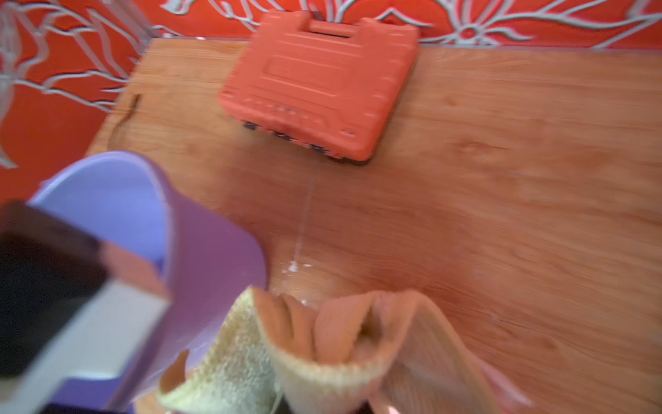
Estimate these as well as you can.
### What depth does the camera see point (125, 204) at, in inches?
About 10.0 in

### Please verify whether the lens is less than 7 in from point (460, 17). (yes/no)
No

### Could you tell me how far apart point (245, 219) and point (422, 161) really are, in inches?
About 10.7 in

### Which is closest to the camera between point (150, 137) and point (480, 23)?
Point (480, 23)

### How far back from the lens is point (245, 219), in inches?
About 14.2 in

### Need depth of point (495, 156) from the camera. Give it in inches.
About 11.4 in

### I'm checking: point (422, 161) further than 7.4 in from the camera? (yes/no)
Yes

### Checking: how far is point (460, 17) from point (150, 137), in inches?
About 23.5 in

